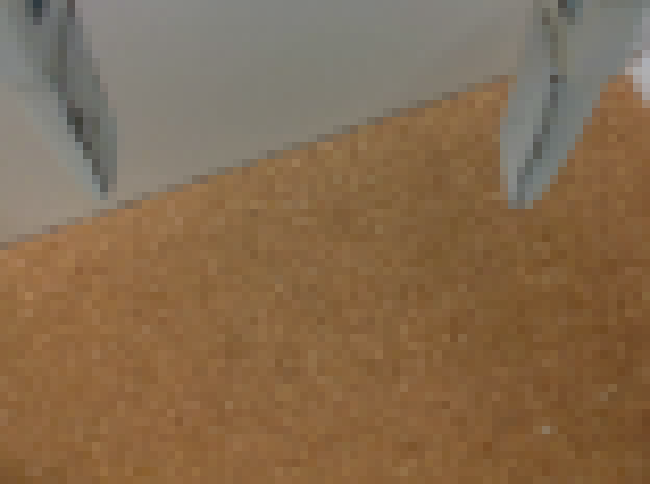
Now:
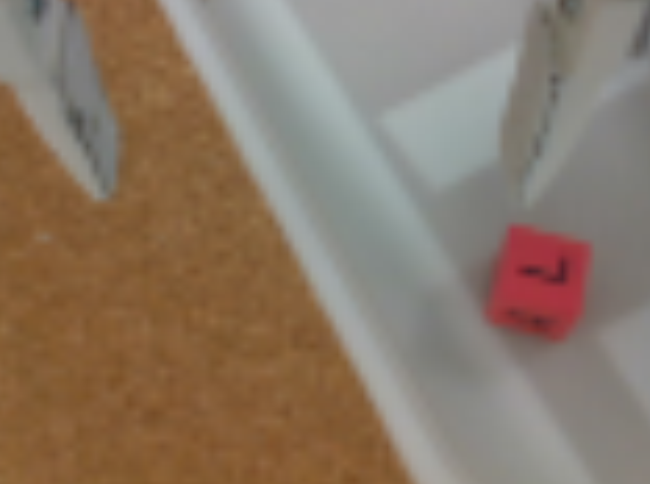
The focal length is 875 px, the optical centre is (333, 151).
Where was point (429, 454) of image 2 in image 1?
out of view
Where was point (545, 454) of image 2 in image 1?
out of view
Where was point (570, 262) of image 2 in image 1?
out of view
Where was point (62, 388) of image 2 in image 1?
out of view
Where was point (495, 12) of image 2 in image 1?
out of view
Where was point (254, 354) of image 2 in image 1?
out of view
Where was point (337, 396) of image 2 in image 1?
out of view
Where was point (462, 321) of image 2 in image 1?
out of view
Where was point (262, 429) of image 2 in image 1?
out of view
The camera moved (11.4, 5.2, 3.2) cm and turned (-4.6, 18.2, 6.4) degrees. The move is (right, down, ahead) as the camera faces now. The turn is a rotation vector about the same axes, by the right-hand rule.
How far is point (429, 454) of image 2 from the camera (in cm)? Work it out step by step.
In image 1: out of view, so can't triangulate
Estimated depth ≈ 28.1 cm
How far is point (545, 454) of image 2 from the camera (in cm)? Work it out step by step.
In image 1: out of view, so can't triangulate
Estimated depth ≈ 37.1 cm
